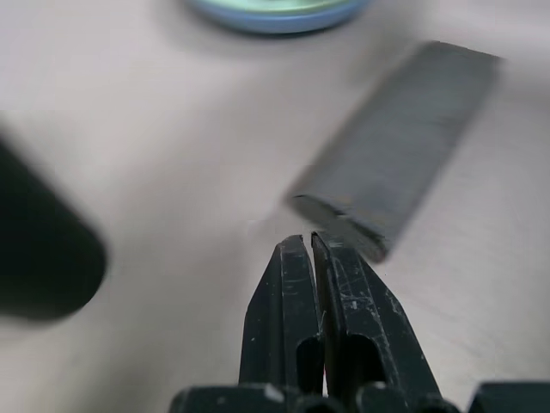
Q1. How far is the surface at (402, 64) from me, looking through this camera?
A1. 24.2 cm

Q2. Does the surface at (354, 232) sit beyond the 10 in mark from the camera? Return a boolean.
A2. false

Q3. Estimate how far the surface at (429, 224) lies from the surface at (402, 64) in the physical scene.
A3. 13.2 cm

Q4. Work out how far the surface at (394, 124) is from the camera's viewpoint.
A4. 19.3 cm

